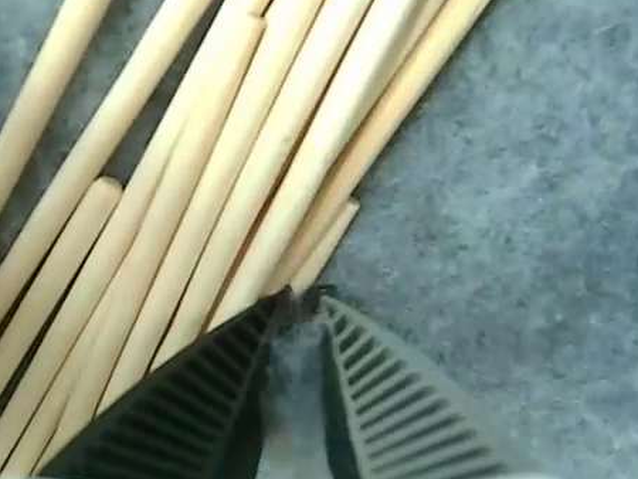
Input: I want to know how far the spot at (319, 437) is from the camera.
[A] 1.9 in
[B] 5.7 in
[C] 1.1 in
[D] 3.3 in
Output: B
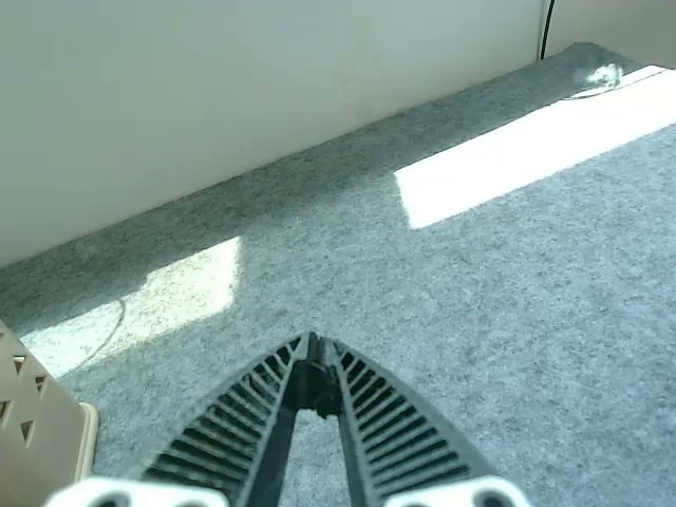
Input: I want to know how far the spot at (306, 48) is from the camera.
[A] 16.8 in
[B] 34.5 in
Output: A
